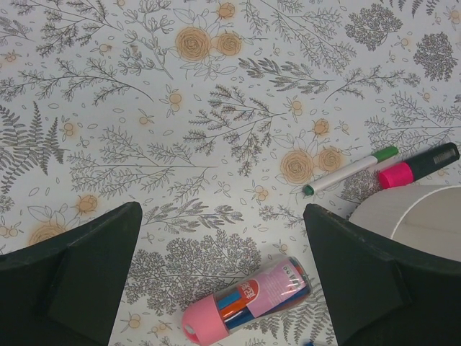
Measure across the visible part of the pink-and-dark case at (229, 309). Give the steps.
Physical size ≈ 13.3 cm
Endpoints: (184, 332), (304, 272)
Apparent size = sqrt((304 - 184)^2 + (332 - 272)^2) = 134 px
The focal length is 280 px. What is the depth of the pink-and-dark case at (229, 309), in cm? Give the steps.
Distance = focal length * physical size / apparent size = 280 * 13.3 / 134 = 27.8 cm
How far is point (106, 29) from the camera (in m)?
0.306
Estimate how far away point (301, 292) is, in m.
0.274
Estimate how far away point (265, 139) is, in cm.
32.2
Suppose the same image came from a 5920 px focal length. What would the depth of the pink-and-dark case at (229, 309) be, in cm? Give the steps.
Distance = focal length * physical size / apparent size = 5920 * 13.3 / 134 = 587.6 cm
